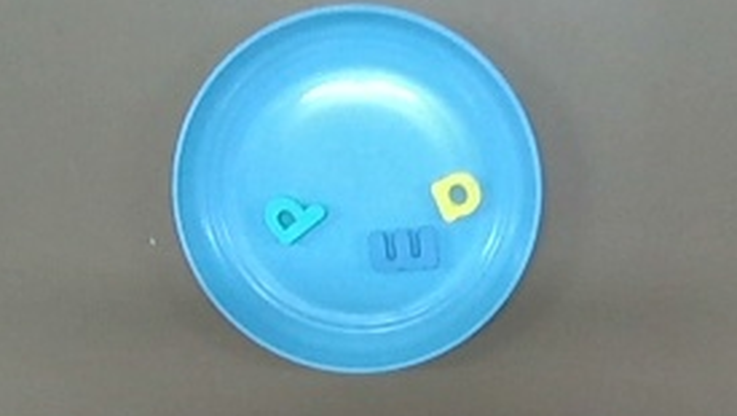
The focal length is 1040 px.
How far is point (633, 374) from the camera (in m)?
0.600
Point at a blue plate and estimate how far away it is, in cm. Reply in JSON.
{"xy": [357, 157], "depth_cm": 57.0}
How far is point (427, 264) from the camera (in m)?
0.577
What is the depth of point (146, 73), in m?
0.566
